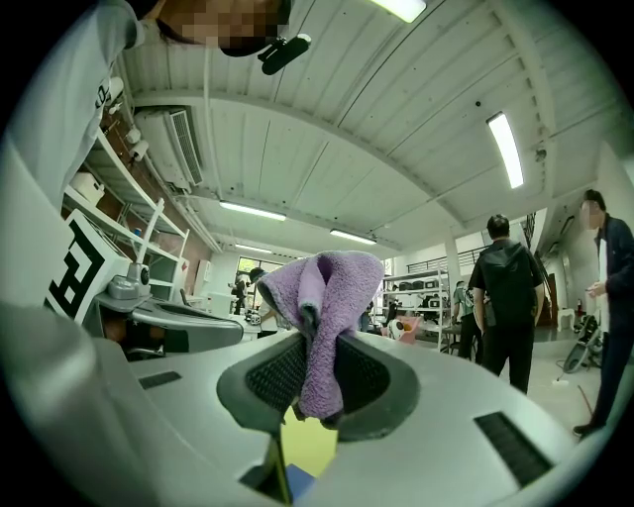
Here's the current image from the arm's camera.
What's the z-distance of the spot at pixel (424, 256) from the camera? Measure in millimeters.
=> Estimated at 4083mm.
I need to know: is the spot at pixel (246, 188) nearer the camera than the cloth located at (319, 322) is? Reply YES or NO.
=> NO
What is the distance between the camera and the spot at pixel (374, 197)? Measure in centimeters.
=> Roughly 266.4cm.
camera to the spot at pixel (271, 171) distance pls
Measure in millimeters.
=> 2274mm, roughly.
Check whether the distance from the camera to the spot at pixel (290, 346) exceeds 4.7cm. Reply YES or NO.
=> YES
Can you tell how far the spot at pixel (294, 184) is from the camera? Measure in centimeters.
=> Roughly 256.2cm from the viewpoint.
